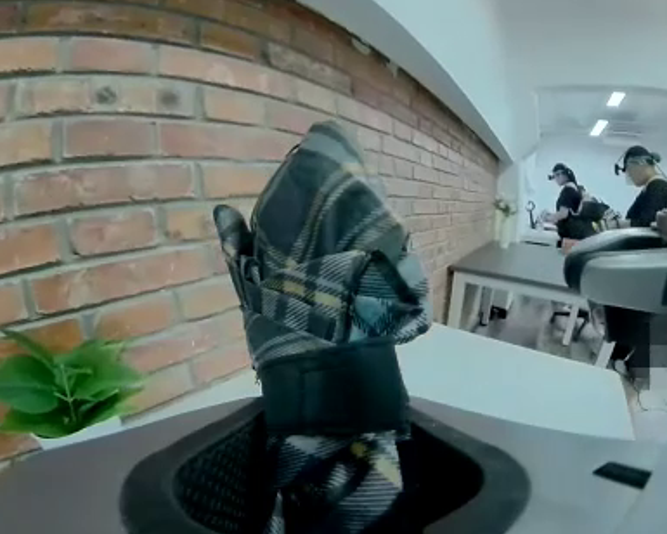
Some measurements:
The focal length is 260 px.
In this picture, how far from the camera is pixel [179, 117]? Approx. 311 mm.
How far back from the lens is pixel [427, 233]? Approx. 981 mm.
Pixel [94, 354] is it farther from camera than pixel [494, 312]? No.
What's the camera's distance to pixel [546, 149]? Approx. 3893 mm.
